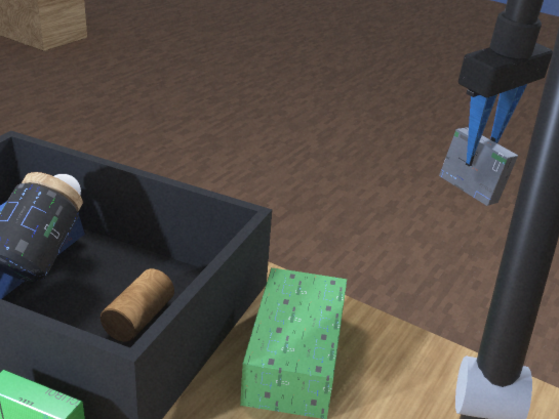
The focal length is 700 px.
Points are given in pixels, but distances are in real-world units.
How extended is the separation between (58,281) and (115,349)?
29.5cm

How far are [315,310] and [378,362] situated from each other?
4.15 inches

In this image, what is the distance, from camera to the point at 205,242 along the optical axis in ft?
3.044

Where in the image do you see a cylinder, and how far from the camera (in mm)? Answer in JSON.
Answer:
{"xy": [136, 305], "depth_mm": 814}

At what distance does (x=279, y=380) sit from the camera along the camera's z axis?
0.726 metres

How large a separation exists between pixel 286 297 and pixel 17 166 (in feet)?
1.482

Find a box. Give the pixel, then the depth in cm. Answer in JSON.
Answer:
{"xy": [482, 168], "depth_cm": 94.2}

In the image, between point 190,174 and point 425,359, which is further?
point 190,174

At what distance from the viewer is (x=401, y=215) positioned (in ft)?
7.556

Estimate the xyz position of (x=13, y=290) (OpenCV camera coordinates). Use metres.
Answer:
(-0.331, 0.102, 0.889)

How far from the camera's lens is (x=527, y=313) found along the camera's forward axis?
58.2cm

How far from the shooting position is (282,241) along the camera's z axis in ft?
6.981

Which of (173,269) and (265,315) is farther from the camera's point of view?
(173,269)

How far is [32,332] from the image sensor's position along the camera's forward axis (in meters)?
0.680

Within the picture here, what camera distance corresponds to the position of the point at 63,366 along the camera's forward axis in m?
0.686

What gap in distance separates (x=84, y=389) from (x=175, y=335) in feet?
0.332

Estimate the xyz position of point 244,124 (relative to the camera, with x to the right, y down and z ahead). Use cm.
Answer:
(-13.7, -33.7, 279.7)

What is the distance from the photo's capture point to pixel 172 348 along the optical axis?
709 millimetres

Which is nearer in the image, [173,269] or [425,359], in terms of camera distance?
[425,359]
